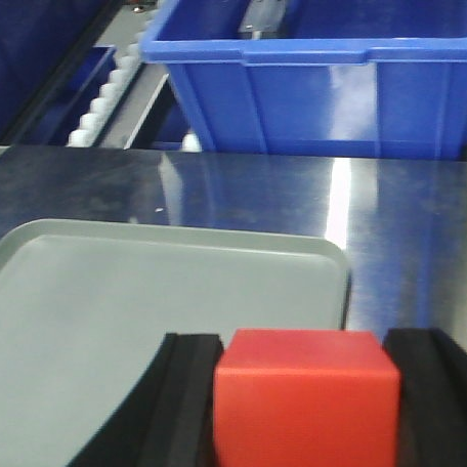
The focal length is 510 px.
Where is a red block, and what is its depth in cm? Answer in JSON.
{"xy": [305, 399], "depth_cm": 9.2}
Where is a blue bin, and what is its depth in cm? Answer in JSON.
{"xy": [369, 77], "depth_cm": 50.9}
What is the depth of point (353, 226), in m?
0.505
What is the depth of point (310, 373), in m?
0.091
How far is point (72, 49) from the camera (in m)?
0.861
